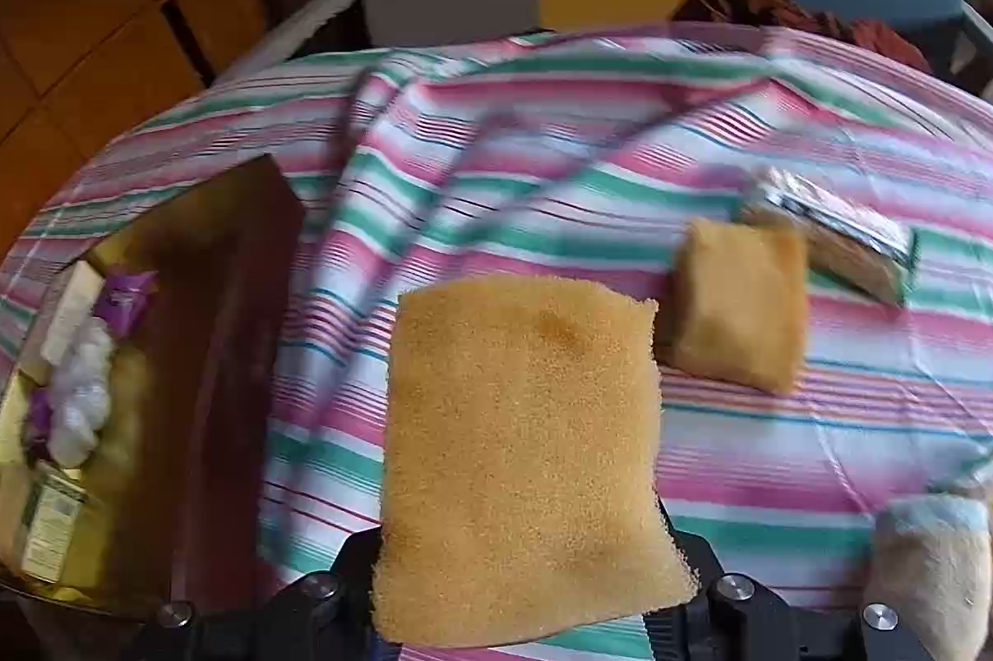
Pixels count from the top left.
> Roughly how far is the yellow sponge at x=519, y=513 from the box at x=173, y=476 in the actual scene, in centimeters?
24.8 centimeters
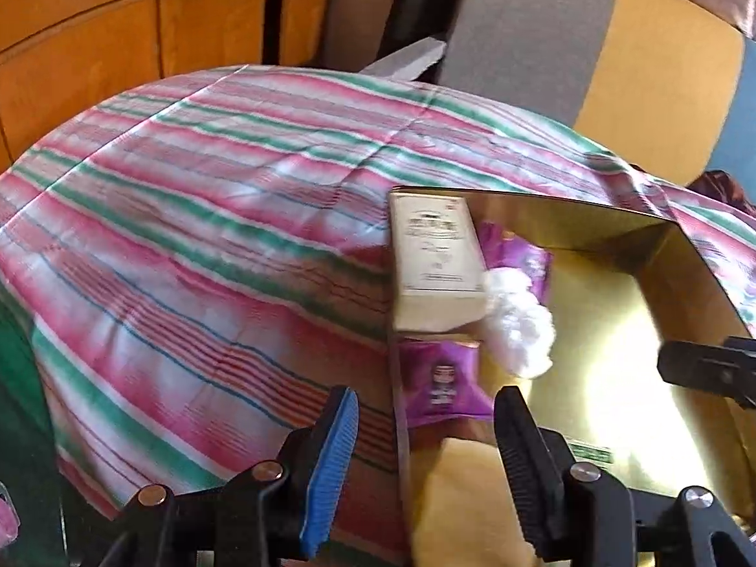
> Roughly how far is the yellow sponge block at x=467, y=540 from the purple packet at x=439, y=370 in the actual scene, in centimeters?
8.7 centimeters
